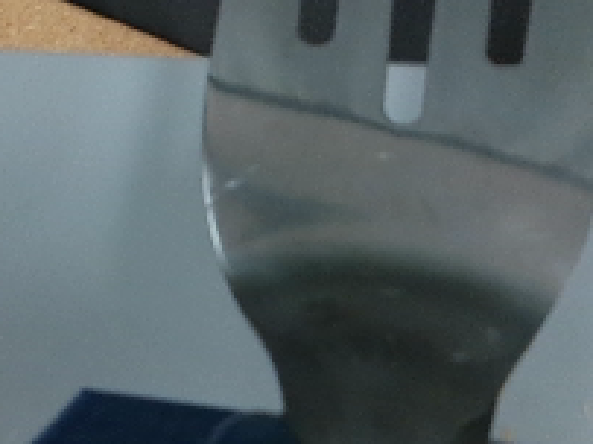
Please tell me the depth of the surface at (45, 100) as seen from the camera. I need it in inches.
7.4
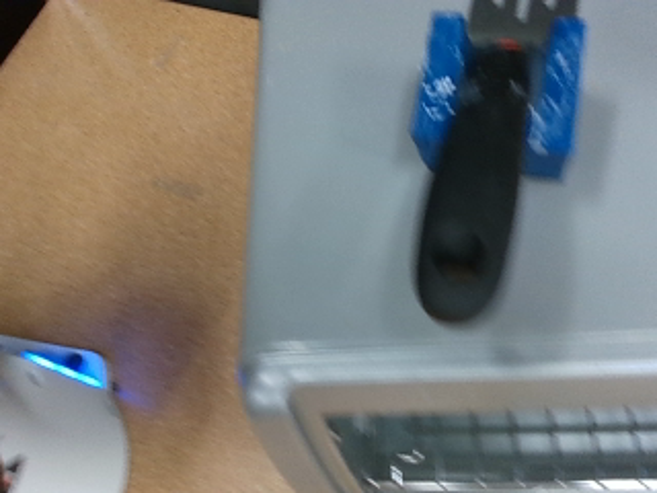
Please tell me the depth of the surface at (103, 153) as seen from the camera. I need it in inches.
23.8
